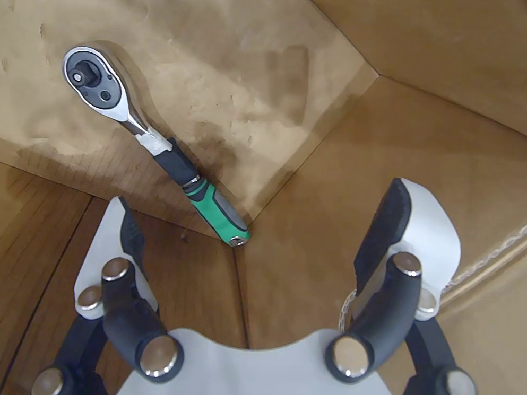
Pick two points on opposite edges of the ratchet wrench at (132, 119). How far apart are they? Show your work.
Real size ≈ 20.0 cm
Edge pixels: (73, 47), (235, 245)
Size in the image = sqrt((235 - 73)^2 + (245 - 47)^2) = 256 px
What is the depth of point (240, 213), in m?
0.267
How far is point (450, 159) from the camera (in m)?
0.137
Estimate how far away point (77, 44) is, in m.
0.156
